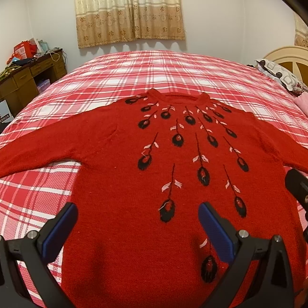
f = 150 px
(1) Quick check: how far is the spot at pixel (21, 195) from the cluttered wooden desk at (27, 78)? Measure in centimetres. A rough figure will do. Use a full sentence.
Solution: The Euclidean distance from the spot at pixel (21, 195) to the cluttered wooden desk at (27, 78) measures 168 centimeters.
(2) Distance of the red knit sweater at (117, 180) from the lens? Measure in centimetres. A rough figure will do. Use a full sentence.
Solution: Measured from the camera, the red knit sweater at (117, 180) is 18 centimeters away.
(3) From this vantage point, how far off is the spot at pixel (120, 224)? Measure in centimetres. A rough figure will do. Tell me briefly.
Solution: The depth of the spot at pixel (120, 224) is 14 centimeters.
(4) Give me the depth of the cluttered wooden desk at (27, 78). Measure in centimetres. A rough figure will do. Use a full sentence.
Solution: The distance from the camera to the cluttered wooden desk at (27, 78) comes out to 97 centimeters.
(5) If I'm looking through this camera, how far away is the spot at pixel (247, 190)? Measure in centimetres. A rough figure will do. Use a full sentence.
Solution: In this image, the depth of the spot at pixel (247, 190) is roughly 17 centimeters.
